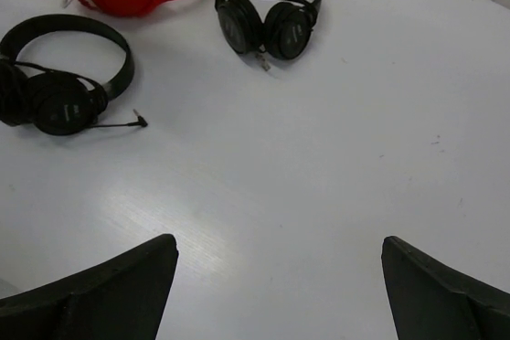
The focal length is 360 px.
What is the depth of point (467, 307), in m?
0.078
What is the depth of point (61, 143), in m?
0.420
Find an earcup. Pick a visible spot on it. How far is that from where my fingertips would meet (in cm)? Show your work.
Where the fingertips would meet: at (277, 243), depth ≈ 14.9 cm
Earcup: at (288, 28), depth ≈ 44.8 cm
Forward = object depth - fingertip depth = 44.8 - 14.9 = 29.9 cm
Right of the fingertips ≈ 0.2 cm
Down from the fingertips ≈ -23.1 cm
Straight-line distance = sqrt(forward^2 + right^2 + down^2) = sqrt(29.9^2 + 0.2^2 + (-23.1)^2) = 37.8 cm
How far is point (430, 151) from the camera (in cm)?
47.4
